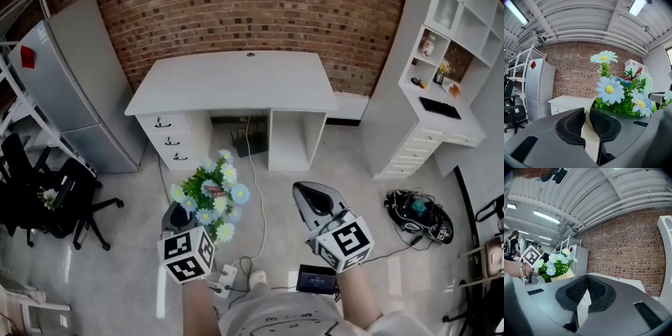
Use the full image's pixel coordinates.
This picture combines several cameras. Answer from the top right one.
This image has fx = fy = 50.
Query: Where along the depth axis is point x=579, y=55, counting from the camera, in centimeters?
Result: 133 centimeters.
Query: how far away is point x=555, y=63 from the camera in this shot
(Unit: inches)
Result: 51 inches.
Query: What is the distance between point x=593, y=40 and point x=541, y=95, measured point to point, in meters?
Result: 2.11 meters.
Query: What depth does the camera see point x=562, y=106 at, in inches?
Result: 27 inches.
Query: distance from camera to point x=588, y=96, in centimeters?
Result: 134 centimeters.
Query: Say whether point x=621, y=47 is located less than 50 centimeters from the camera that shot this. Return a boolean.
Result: False
